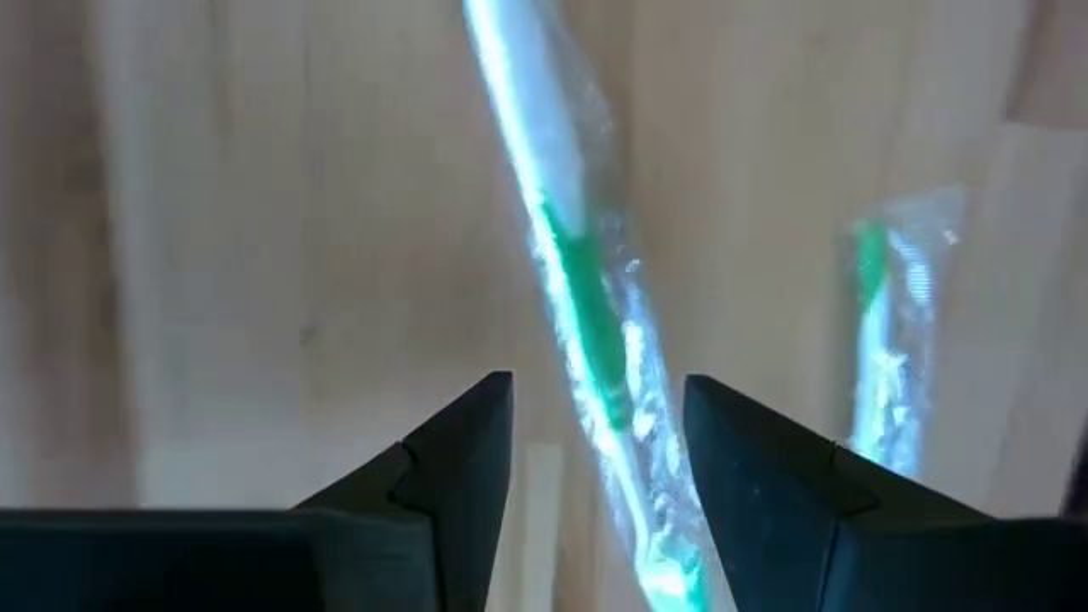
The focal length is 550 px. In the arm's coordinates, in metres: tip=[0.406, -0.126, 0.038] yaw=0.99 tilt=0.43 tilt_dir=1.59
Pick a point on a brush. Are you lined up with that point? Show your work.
Brush: at (578, 323)
Where the gripper would land: (562, 384)
Offset right in the picture ≈ 0.003 m
Offset up in the picture ≈ 0.014 m
Picture right, in the arm's axes = (cos(yaw), sin(yaw)) = (cos(0.99), sin(0.99)) = (0.549, 0.836)
Picture up, in the arm's axes = (-sin(yaw), cos(yaw)) = (-0.836, 0.549)
Move = offset right · picture right + offset up · picture up = 0.003 · (0.549, 0.836) + 0.014 · (-0.836, 0.549) = (-0.010, 0.010) m
New position = tip + move = (0.406, -0.126) + (-0.010, 0.010) = (0.396, -0.116) m
Length of the move = √((-0.010)² + 0.010²) = 0.014 m
Lined up (within 0.02 m)? 0.014 < 0.02, so yes
